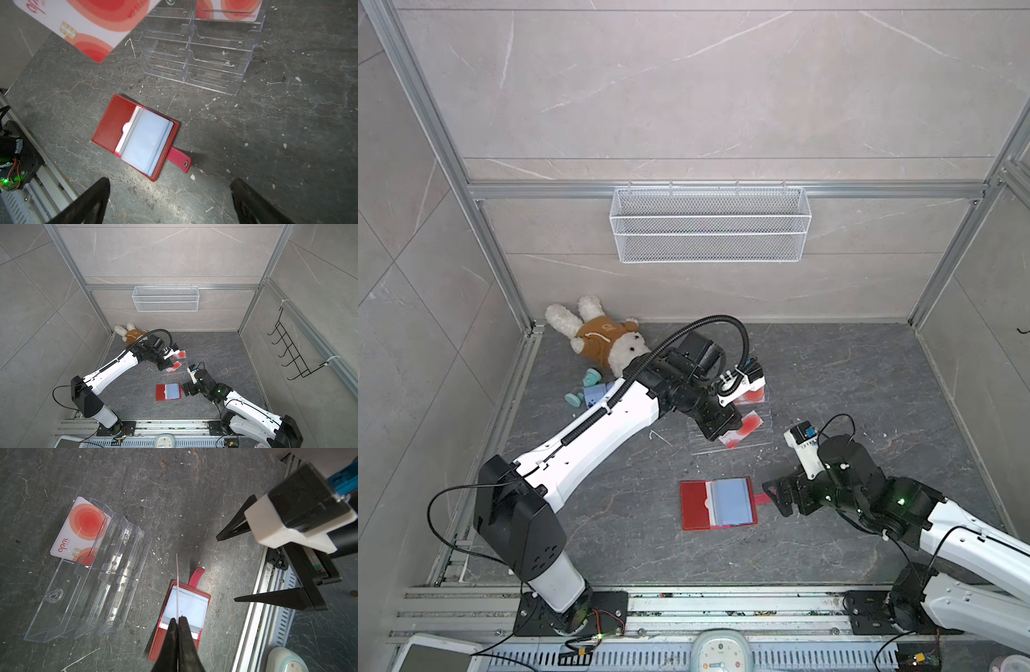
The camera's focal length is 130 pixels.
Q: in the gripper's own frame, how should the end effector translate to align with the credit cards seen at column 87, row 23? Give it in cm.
Just 5.7cm left and 10.0cm up.
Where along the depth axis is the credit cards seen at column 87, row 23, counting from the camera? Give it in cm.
Approximately 8.7cm.
